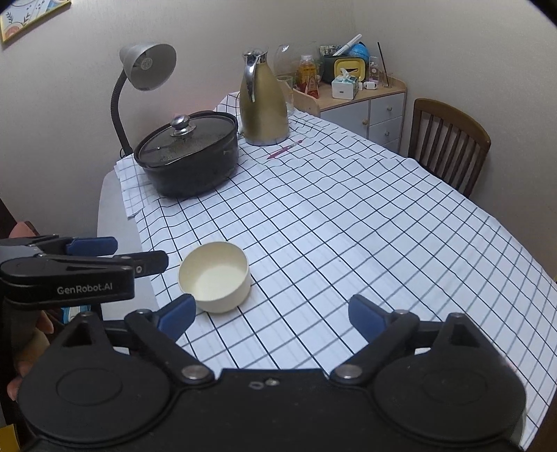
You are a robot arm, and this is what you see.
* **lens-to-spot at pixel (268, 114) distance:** 663 mm.
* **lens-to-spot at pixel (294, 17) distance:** 829 mm.
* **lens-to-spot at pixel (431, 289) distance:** 362 mm.
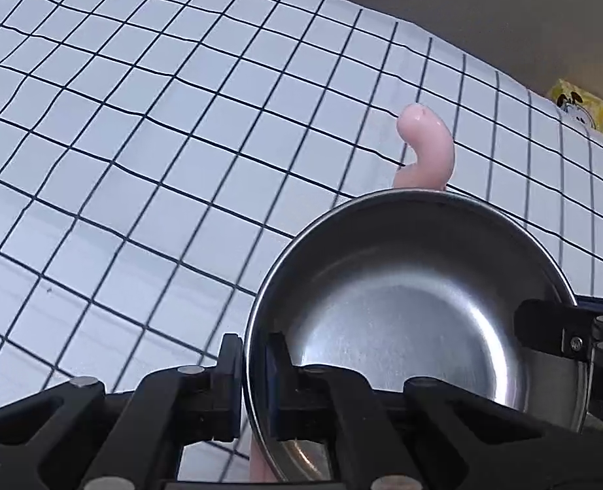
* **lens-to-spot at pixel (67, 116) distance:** 328 mm.
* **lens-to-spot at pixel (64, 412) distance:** 77 mm.
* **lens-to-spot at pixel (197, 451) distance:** 249 mm.
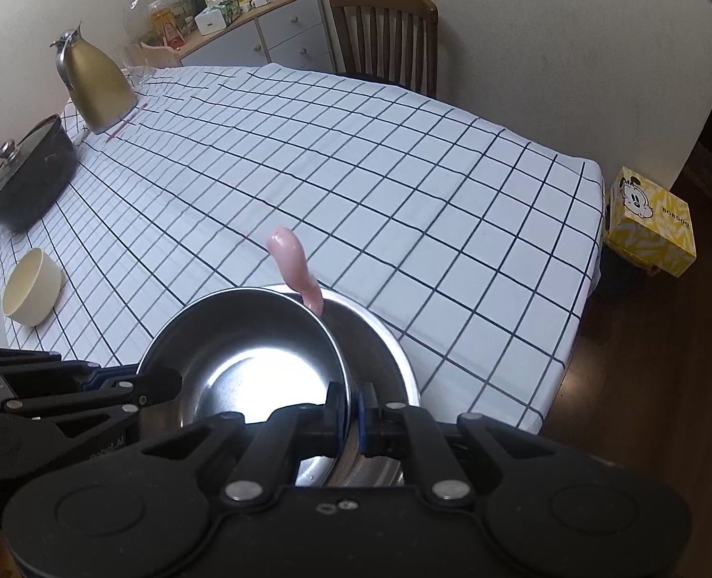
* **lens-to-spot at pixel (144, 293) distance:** 334 mm.
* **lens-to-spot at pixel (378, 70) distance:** 1061 mm.
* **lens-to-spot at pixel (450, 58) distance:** 905 mm.
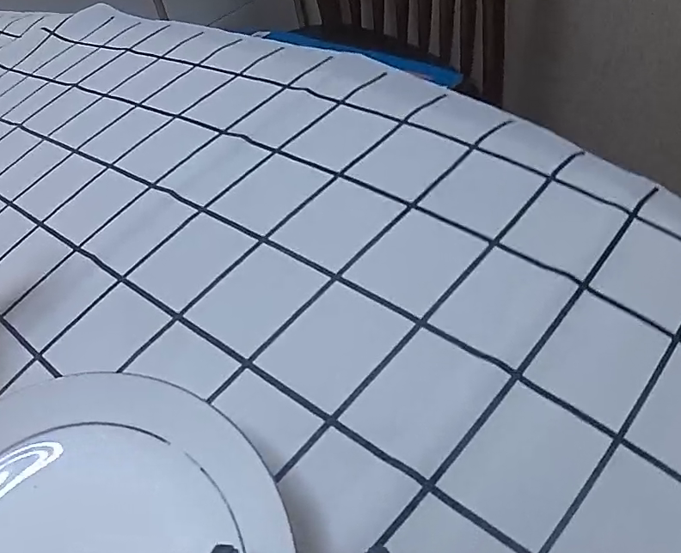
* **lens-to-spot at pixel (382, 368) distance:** 202 mm.
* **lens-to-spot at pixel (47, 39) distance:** 466 mm.
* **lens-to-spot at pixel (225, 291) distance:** 236 mm.
